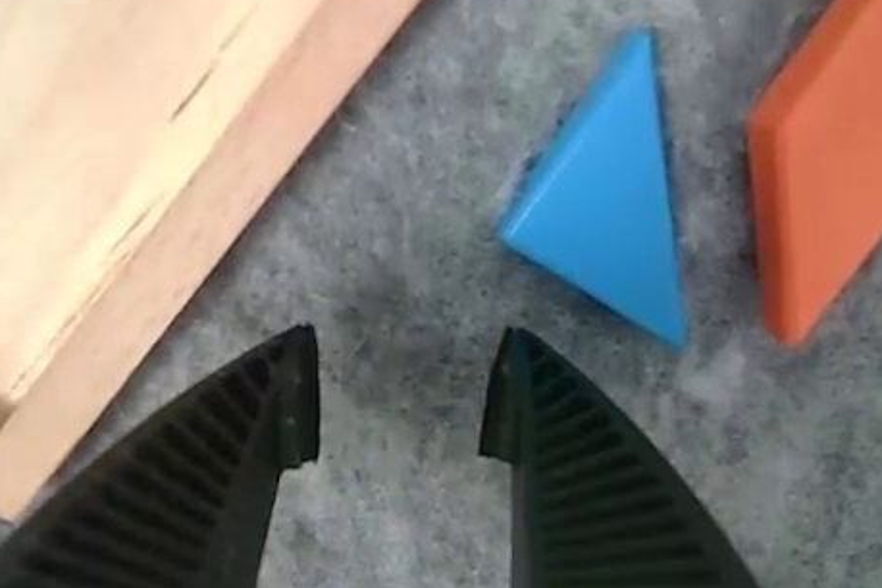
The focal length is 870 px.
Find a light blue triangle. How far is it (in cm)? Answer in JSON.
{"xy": [609, 201], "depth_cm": 12.2}
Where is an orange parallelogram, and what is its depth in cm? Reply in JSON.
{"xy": [873, 124], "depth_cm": 12.1}
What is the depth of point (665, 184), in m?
0.123
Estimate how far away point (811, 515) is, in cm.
15.0
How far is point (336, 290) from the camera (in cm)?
13.2
